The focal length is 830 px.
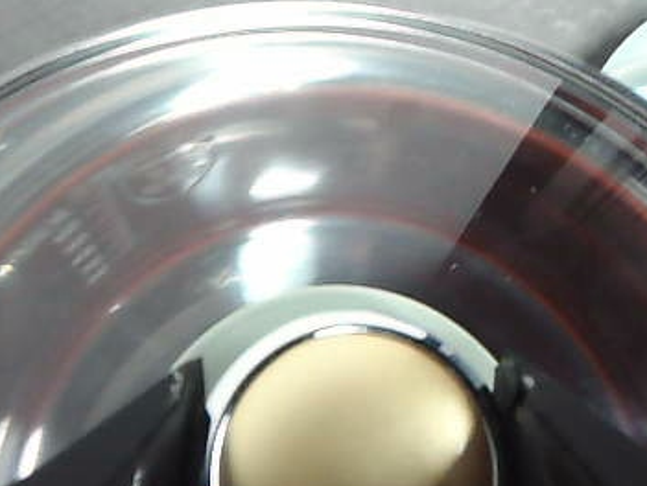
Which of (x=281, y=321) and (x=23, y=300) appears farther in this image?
(x=23, y=300)

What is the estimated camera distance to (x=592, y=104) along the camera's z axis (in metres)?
0.192

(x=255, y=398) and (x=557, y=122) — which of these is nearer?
(x=255, y=398)

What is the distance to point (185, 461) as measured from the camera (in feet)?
0.385

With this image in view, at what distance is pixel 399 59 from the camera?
199 millimetres

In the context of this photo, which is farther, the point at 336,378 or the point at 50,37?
the point at 50,37

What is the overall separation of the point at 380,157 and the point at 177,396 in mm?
104

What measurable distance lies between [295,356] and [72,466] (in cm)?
3.2

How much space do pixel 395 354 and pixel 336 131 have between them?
99 millimetres

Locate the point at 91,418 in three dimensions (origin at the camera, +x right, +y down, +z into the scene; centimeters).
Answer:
(-5.5, 4.2, 20.2)

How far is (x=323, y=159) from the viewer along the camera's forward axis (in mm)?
206

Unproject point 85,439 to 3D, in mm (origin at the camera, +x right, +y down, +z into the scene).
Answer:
(-29, 24, 104)

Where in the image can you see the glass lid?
(303, 196)

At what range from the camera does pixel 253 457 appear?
11.0 cm

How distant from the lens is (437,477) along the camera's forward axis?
0.110 meters

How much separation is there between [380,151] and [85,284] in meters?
0.078

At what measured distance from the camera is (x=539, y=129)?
0.198 metres

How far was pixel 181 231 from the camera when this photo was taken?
8.07 inches
